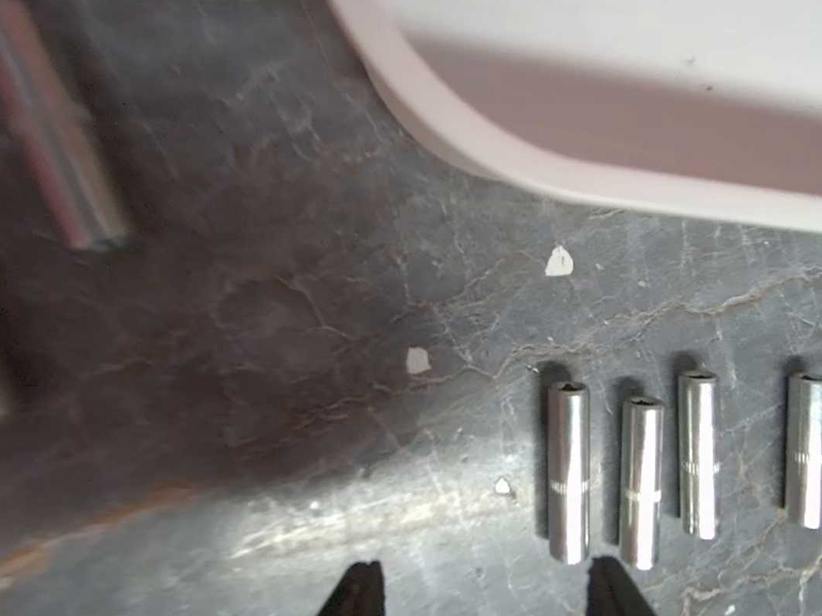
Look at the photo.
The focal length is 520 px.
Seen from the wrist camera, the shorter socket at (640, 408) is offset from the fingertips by 0.05 m to the right.
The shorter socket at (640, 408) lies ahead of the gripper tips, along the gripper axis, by 0.06 m.
